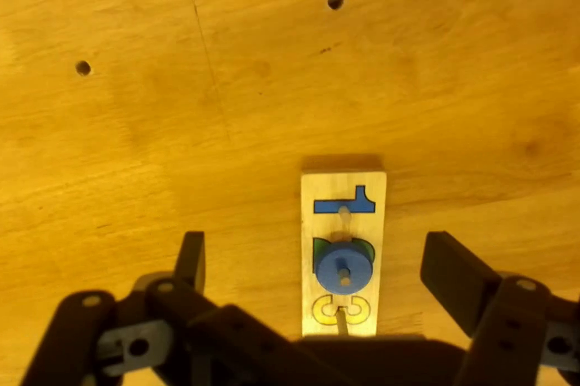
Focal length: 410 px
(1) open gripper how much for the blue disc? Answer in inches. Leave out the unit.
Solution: 1.4
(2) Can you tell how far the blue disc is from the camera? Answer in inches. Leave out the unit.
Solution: 10.8
